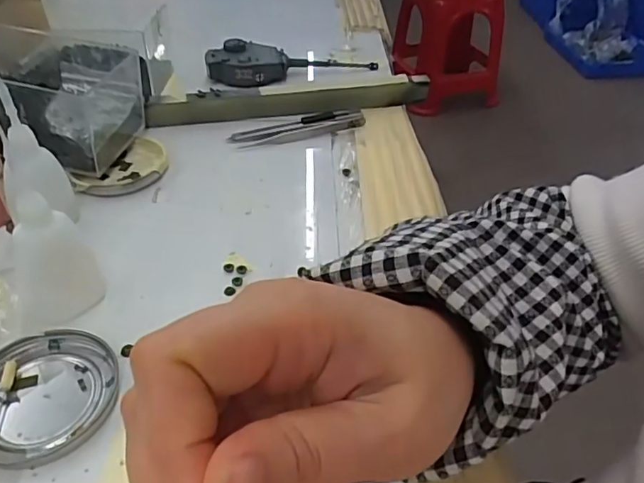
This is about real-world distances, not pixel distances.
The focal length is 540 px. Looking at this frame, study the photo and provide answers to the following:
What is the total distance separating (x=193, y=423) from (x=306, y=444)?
0.028 m

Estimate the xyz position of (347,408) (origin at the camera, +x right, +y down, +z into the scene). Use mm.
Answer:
(7, 45, 146)

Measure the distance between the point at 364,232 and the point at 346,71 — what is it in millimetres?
279

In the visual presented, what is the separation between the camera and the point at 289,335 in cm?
13.8

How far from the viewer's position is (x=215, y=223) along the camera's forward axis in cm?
41.0

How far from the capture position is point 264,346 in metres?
0.135

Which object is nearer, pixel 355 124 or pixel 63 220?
pixel 63 220

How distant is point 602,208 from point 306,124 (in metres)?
0.274

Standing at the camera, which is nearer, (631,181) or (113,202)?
(631,181)

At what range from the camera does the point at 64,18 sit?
0.883 meters

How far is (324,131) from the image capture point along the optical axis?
1.648 feet

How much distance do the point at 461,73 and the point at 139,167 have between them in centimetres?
199.8

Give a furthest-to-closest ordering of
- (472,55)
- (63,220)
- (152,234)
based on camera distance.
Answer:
1. (472,55)
2. (152,234)
3. (63,220)

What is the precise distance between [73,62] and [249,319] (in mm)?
418

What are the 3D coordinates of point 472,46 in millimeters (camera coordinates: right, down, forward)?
(603, -781, 2183)

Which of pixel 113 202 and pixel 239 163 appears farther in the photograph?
pixel 239 163

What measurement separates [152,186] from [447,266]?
0.309 m

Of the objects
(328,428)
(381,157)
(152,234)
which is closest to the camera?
(328,428)

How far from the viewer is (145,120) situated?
49.3 centimetres

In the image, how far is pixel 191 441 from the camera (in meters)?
0.121

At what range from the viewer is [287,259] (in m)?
0.376

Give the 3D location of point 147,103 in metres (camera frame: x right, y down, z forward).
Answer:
(-0.159, -0.126, 0.491)

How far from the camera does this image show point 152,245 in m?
0.385
